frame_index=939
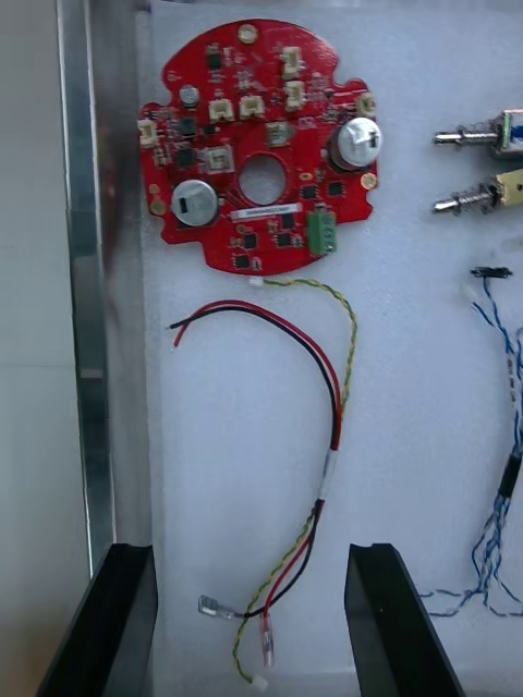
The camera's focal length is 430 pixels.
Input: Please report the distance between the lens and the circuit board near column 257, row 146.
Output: 16.2 cm
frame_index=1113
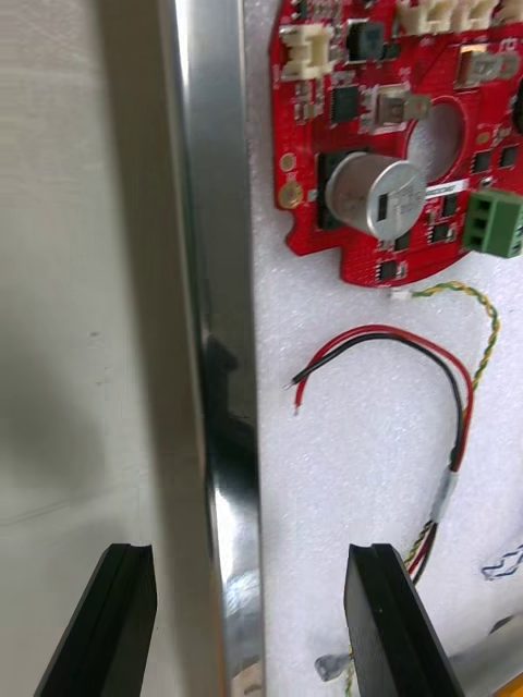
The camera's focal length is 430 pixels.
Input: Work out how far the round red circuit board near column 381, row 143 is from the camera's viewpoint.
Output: 10.9 cm
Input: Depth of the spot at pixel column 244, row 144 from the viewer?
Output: 9.1 cm
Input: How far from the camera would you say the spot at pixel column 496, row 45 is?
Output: 11.4 cm
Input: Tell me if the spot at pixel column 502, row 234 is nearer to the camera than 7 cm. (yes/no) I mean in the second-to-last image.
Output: No
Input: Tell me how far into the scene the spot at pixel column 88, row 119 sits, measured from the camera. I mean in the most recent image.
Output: 8.3 cm
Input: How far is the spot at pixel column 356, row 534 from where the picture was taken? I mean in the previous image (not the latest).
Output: 19.8 cm
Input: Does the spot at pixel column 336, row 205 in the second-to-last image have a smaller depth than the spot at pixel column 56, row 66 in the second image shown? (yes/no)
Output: No
